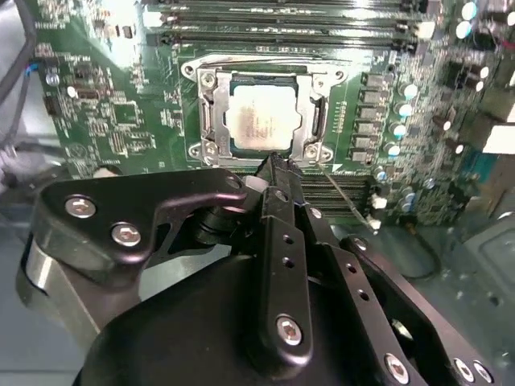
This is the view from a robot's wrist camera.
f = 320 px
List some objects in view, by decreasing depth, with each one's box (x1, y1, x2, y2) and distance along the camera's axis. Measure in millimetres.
- silver cylindrical capacitor: [402, 187, 416, 203], 244 mm
- black cable: [14, 142, 65, 158], 242 mm
- silver cylindrical capacitor: [373, 166, 389, 183], 229 mm
- black cable: [402, 222, 443, 281], 222 mm
- silver cylindrical capacitor: [384, 142, 401, 157], 218 mm
- silver cylindrical capacitor: [389, 122, 407, 139], 210 mm
- silver cylindrical capacitor: [393, 102, 414, 118], 203 mm
- metal CPU socket bracket: [181, 54, 348, 167], 202 mm
- green motherboard: [31, 0, 511, 226], 200 mm
- silver cylindrical capacitor: [398, 83, 418, 101], 198 mm
- black memory slot: [147, 31, 403, 51], 186 mm
- black cable: [0, 0, 36, 105], 171 mm

